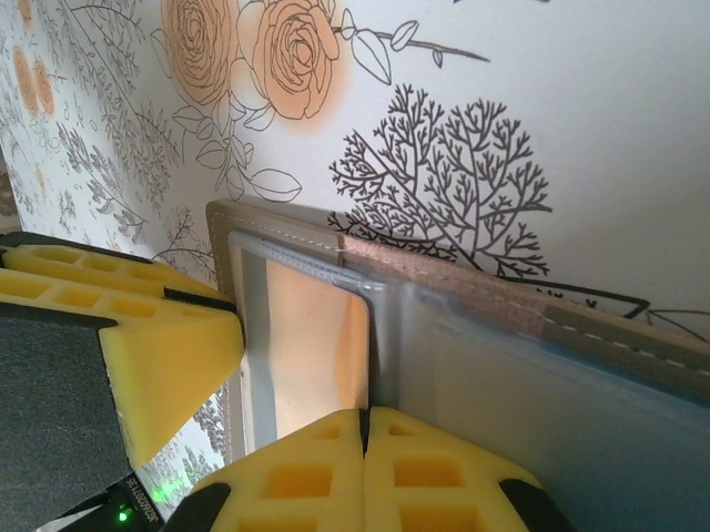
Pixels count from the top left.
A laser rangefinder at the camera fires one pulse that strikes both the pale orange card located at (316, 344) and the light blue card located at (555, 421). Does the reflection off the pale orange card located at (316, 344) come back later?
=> yes
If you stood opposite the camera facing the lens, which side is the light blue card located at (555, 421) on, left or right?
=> left
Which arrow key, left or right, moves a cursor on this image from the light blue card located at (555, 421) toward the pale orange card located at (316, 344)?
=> left
